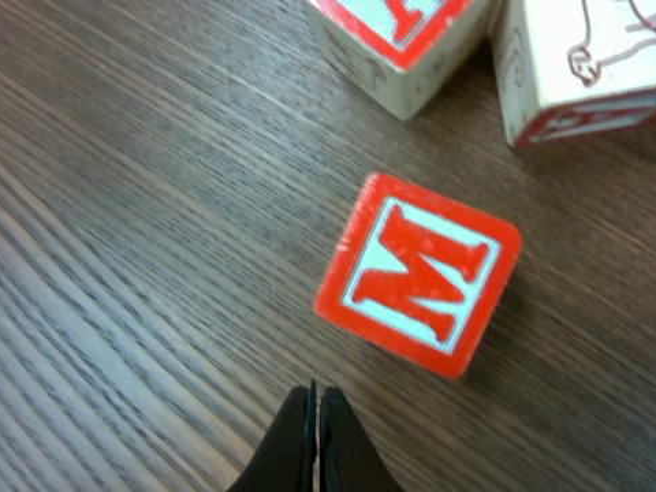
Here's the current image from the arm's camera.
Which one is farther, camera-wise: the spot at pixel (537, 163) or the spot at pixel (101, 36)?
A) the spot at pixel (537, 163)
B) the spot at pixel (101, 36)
B) the spot at pixel (101, 36)
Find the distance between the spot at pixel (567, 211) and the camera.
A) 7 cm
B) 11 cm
B) 11 cm
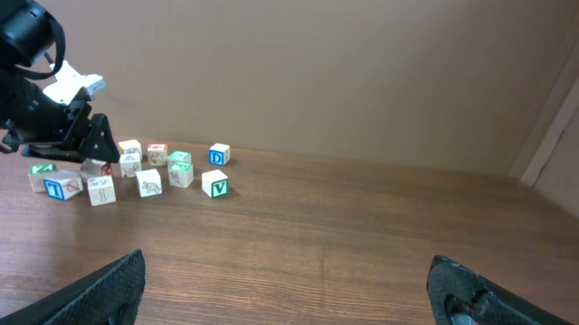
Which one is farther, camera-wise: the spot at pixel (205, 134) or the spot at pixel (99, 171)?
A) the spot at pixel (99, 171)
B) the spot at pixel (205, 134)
B) the spot at pixel (205, 134)
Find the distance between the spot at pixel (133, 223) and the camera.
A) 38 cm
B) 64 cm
A) 38 cm
